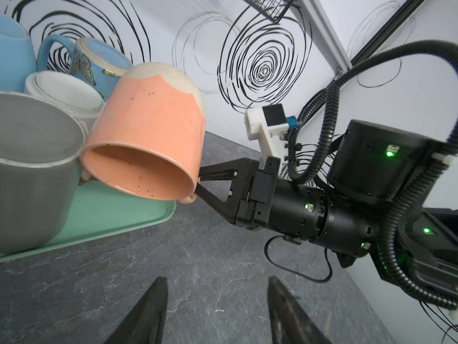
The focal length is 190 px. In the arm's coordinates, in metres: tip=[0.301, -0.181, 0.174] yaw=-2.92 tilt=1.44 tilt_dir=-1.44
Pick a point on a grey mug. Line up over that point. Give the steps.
Grey mug: at (13, 178)
Going straight down, the gripper lands: below the picture
Gap right in the picture ≈ -0.121 m
Gap up in the picture ≈ 0.056 m
Picture right, in the arm's axes = (cos(yaw), sin(yaw)) = (cos(-2.92), sin(-2.92)) = (-0.976, -0.220)
Picture up, in the arm's axes = (-sin(yaw), cos(yaw)) = (0.220, -0.976)
Move = gap right * picture right + gap up * picture up = -0.121 * (-0.976, -0.220) + 0.056 * (0.220, -0.976) = (0.130, -0.028) m
New position = tip + move = (0.301, -0.181) + (0.130, -0.028) = (0.431, -0.209) m
Length of the move = sqrt(0.130^2 + (-0.028)^2) = 0.133 m
Lined up before the move (within 0.02 m)? 0.133 >= 0.02, so no
